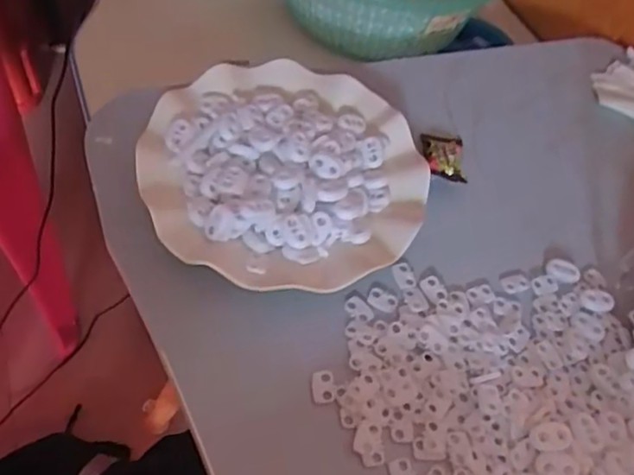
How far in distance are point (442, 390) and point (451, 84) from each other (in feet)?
0.848

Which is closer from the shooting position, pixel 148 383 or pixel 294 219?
pixel 294 219

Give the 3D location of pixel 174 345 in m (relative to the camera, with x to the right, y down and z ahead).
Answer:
(-0.083, 0.063, 0.365)

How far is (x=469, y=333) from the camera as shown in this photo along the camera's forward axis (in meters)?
0.378

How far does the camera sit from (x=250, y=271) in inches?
14.23

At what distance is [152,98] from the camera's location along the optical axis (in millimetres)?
425

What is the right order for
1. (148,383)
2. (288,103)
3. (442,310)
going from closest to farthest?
(442,310) → (288,103) → (148,383)

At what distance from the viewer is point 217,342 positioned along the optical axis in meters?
0.369

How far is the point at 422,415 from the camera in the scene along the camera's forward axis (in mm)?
345

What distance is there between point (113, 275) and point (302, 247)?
76.6 centimetres

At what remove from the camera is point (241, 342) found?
14.53 inches

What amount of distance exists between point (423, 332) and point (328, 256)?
0.073 metres

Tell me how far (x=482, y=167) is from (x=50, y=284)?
2.720 feet

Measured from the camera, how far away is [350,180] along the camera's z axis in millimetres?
406

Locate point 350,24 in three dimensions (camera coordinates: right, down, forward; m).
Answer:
(0.031, -0.199, 0.584)

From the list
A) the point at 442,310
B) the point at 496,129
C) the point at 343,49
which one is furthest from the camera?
the point at 343,49

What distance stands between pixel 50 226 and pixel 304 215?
0.776 m

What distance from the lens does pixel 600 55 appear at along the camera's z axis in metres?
0.569

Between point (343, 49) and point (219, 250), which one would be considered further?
point (343, 49)

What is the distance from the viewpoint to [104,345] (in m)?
1.068

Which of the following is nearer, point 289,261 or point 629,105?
point 289,261

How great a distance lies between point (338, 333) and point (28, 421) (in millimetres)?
824

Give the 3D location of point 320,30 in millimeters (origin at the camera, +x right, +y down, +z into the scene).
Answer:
(4, -206, 620)
